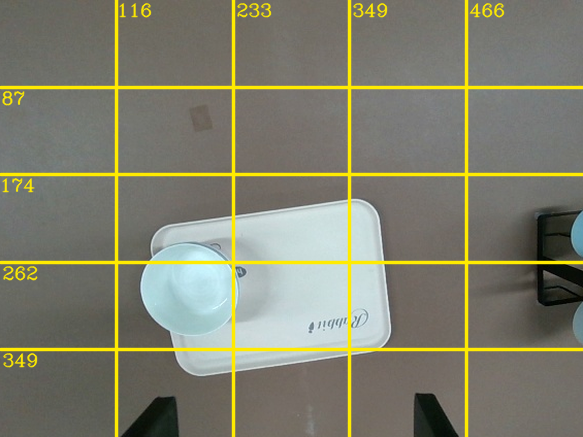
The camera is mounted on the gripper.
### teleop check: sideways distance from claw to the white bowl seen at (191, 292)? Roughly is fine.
Left by 166 millimeters.

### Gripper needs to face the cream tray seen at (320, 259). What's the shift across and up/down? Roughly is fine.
Right by 6 millimeters; up by 18 millimeters.

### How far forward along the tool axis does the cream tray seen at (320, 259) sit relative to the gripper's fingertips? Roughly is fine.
Approx. 386 millimeters.

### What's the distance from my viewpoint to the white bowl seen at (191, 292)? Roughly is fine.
Approx. 532 millimeters.

